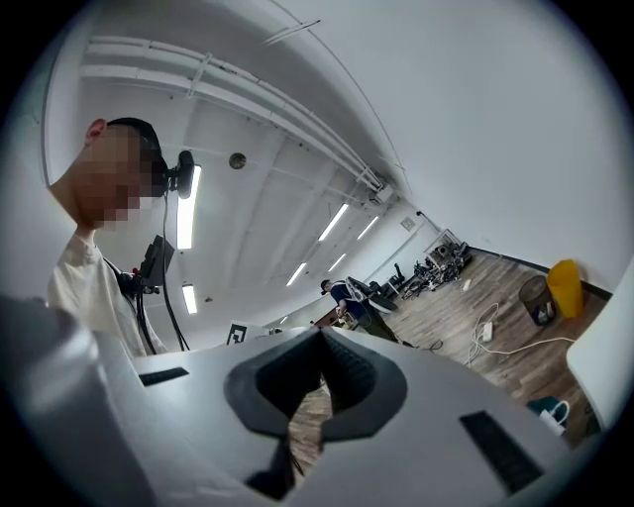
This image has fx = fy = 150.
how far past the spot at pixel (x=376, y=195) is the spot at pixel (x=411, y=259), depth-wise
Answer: 0.99 m behind.
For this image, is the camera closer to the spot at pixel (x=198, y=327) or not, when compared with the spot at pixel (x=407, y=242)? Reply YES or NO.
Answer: YES
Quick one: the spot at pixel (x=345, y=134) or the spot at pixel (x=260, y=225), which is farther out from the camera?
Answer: The farther one is the spot at pixel (x=260, y=225).
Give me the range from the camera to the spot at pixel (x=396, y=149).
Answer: The camera is 1.69 m from the spot at pixel (x=396, y=149).
